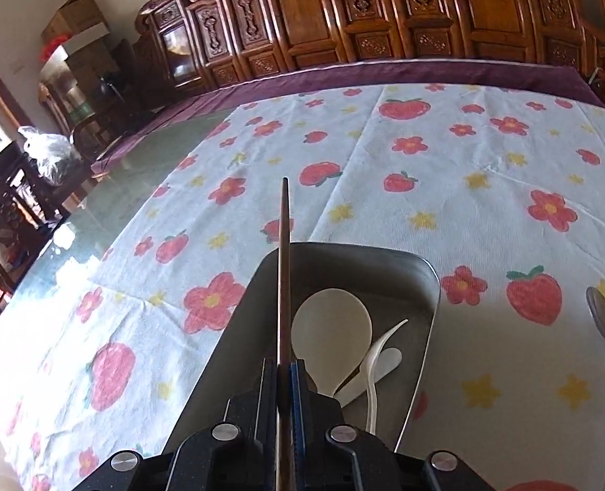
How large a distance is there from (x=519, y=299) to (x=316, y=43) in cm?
123.7

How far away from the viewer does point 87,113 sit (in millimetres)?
1410

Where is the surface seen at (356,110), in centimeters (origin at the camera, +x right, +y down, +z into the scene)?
(8.8, -21.8, 48.2)

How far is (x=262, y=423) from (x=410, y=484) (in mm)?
44

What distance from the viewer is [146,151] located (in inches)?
28.68

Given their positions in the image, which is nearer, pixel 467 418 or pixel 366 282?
pixel 467 418

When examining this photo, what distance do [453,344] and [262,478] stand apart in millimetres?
177

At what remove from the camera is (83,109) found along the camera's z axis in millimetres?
1403

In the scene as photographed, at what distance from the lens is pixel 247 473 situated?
2.43 inches

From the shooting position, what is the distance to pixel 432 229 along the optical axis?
271 mm

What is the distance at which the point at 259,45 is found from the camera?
47.28 inches

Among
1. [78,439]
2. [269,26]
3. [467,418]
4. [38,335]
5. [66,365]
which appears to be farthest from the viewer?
[269,26]

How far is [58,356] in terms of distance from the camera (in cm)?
31.4

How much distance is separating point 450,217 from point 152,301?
31.4 cm

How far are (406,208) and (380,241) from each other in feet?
0.160

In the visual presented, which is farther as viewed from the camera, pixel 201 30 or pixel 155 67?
pixel 155 67

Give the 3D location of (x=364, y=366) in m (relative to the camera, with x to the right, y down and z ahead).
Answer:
(0.040, 0.075, 0.191)

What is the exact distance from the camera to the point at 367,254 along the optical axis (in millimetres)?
209

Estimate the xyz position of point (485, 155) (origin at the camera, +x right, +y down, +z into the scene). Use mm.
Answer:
(210, -111, 322)

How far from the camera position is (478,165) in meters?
0.312

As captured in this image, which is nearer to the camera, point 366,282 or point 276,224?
point 366,282

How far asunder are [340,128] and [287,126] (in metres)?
0.102

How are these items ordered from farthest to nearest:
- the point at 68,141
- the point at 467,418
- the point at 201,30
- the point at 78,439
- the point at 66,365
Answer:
the point at 68,141
the point at 201,30
the point at 66,365
the point at 78,439
the point at 467,418
